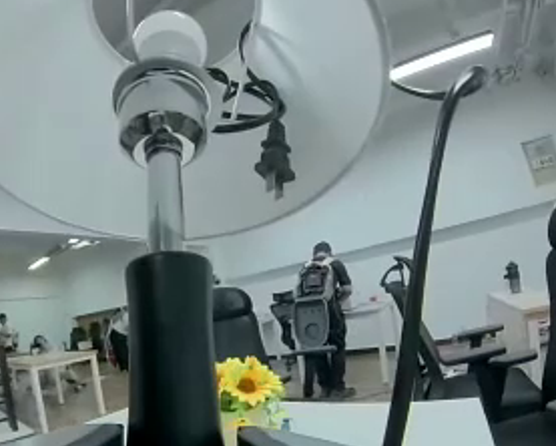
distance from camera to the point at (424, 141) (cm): 409.5
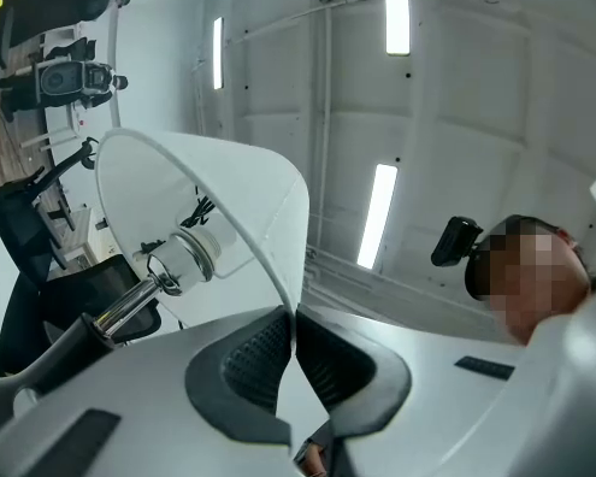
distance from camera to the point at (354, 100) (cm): 193.5
